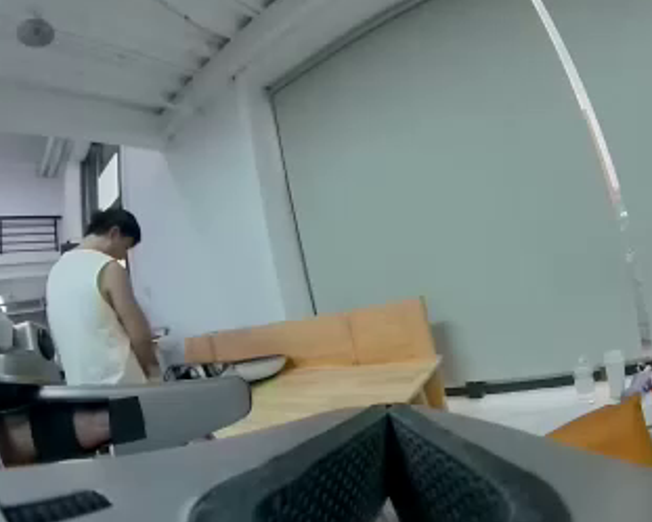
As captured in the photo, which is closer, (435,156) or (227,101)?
(435,156)

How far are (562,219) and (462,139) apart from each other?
593mm

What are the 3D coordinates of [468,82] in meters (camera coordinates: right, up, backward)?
(0.652, 0.859, -1.272)

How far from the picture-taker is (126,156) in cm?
320.3

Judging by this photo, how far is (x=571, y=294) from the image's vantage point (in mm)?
1094

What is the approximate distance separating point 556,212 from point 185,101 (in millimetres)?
2542

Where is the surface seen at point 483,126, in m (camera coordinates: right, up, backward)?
(0.706, 0.625, -1.258)

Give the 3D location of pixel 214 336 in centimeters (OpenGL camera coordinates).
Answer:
(-76.2, -50.9, -213.7)

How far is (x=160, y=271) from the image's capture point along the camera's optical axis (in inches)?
109.12

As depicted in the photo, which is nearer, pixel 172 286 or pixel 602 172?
pixel 602 172

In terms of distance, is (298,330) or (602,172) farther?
(298,330)

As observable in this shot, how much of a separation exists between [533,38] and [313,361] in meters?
1.933

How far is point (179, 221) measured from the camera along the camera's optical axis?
2.489m

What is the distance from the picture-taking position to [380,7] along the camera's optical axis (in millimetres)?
1472

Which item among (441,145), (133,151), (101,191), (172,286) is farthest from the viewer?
(101,191)

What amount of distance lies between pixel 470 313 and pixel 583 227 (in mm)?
651

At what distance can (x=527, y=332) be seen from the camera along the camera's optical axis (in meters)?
1.226

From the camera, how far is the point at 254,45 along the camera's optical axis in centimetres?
171.7

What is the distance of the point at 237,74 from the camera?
194.4 cm

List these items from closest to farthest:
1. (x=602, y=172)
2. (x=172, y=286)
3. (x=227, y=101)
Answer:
(x=602, y=172) < (x=227, y=101) < (x=172, y=286)

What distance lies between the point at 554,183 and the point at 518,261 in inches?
14.95

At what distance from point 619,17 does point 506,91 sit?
0.662 metres

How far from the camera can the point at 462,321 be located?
4.650ft
